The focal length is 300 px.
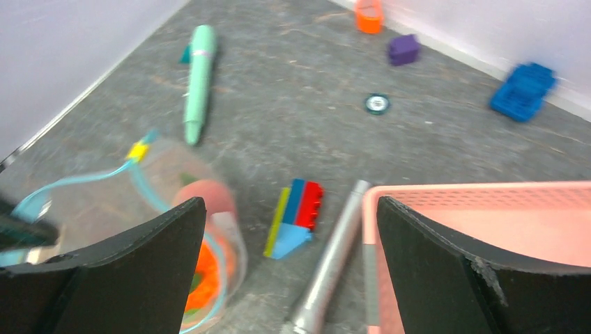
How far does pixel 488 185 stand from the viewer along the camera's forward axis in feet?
1.068

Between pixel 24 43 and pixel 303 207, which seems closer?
pixel 303 207

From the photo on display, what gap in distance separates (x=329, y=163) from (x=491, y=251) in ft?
1.232

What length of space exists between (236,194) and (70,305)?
0.406 metres

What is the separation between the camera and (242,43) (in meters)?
0.576

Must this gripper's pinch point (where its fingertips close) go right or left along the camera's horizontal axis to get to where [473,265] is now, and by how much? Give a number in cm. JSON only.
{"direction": "right", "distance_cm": 4.4}

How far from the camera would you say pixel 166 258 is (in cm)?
10.4

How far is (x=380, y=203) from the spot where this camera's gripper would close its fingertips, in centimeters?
4.3

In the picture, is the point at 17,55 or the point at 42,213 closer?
the point at 42,213

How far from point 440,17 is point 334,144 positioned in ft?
0.879

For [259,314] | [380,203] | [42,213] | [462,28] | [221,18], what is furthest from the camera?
[221,18]

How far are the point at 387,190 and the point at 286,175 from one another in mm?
166

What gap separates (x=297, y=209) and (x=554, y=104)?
399mm

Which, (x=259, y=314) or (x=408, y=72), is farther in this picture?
(x=408, y=72)

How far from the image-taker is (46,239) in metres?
0.221

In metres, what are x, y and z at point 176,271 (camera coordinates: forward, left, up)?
(0.112, 0.044, -0.039)

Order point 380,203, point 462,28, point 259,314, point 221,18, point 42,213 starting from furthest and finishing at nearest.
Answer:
point 221,18
point 462,28
point 259,314
point 42,213
point 380,203

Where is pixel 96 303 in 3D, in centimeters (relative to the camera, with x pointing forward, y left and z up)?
(6.7, 4.5, -3.1)

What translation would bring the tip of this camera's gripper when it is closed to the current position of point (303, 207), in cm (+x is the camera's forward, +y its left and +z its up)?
(25.6, -1.4, -3.6)

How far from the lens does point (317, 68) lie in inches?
20.60

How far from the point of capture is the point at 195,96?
1.674 ft

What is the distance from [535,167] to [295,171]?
1.074 ft

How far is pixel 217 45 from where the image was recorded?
585 millimetres

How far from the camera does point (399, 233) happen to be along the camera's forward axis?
0.385 ft

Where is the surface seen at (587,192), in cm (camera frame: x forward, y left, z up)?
(30.4, -29.9, -2.5)

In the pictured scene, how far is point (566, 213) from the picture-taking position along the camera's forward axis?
1.160 feet

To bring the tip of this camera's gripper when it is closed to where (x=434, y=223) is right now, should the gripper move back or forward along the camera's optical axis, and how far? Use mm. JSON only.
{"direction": "back", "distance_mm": 43}
